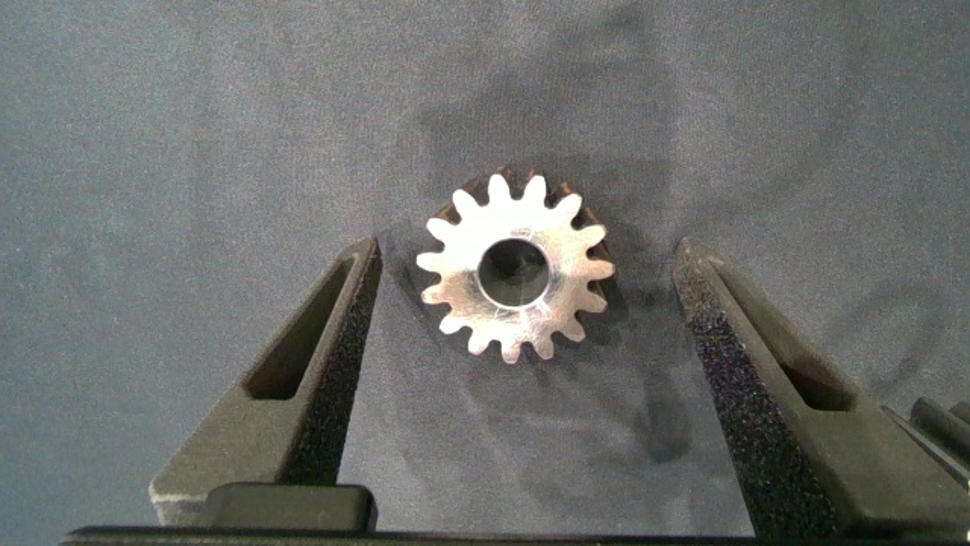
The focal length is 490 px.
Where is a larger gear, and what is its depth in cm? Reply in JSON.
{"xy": [517, 270], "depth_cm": 11.6}
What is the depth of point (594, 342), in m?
0.129
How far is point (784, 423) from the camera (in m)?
0.075
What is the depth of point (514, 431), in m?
0.140
